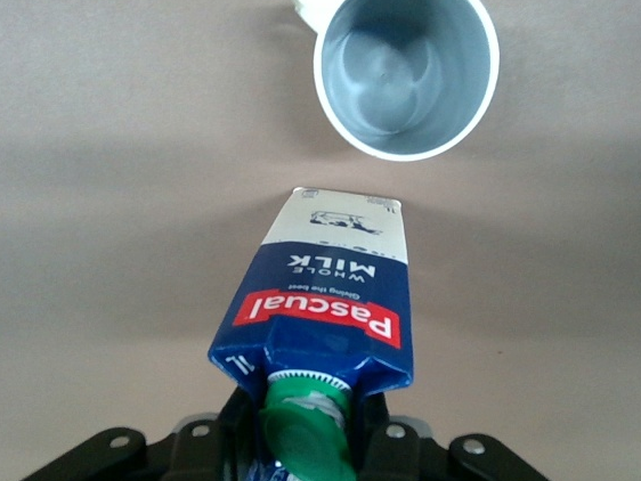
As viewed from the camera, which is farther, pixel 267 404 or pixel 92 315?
pixel 92 315

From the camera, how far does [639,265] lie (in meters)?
0.318

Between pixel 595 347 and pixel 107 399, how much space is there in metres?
0.402

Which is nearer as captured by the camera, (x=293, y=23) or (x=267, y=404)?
(x=267, y=404)

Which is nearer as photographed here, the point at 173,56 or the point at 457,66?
the point at 457,66

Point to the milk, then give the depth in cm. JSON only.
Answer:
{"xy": [325, 309], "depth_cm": 15.5}

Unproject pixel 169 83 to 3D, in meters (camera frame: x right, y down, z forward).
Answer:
(-0.099, -0.103, 0.294)

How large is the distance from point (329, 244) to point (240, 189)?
12.8cm

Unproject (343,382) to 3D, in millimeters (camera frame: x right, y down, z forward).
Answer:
(7, 44, 138)

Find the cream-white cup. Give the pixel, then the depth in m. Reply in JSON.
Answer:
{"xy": [406, 58], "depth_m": 0.283}

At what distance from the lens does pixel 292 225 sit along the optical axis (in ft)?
0.757

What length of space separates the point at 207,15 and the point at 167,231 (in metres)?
0.148

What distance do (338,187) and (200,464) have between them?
0.232 meters

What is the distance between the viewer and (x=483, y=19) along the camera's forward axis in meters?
0.187

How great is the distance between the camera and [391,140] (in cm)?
26.1

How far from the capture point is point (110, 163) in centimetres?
31.2

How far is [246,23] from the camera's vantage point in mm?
280

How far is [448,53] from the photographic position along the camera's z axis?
0.255 meters

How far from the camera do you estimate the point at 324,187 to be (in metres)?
0.309
